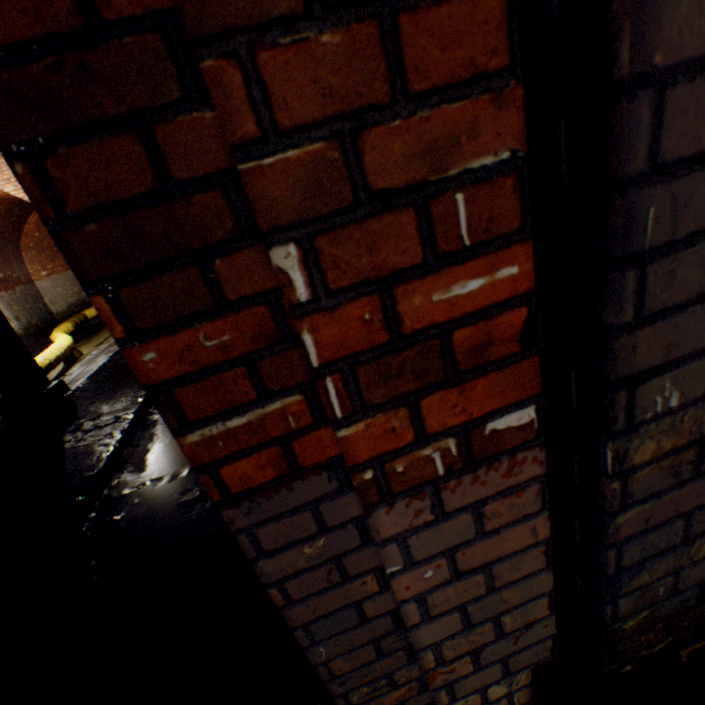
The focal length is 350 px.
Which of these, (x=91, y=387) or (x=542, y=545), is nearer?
(x=542, y=545)

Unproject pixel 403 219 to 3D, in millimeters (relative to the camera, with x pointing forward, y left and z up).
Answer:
(451, -66, 170)

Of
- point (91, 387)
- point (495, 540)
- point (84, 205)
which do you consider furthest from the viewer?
point (91, 387)

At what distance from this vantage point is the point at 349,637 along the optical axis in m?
0.98

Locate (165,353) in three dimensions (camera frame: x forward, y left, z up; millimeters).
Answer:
(599, 317, -1)

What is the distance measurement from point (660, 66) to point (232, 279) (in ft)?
1.90

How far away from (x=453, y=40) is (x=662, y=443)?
2.21ft

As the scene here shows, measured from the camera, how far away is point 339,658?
1007 millimetres

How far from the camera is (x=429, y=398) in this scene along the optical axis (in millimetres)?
560

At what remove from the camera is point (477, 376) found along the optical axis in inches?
22.2

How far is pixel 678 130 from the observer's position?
0.38 meters

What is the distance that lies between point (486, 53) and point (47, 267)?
19.2m

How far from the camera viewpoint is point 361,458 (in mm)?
573

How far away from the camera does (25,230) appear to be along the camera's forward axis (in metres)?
13.2

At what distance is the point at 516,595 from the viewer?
2.66ft

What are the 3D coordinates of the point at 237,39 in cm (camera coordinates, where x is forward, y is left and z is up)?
(35, 11, 31)

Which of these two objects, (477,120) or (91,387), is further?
(91,387)

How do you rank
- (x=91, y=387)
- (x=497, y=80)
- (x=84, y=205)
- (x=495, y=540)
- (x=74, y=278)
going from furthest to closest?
(x=74, y=278) > (x=91, y=387) > (x=495, y=540) > (x=84, y=205) > (x=497, y=80)

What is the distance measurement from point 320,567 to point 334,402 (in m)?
0.57

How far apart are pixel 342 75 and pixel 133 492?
4410mm

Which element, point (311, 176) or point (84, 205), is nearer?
point (311, 176)

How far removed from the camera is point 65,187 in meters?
0.49

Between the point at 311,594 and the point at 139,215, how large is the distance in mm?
915
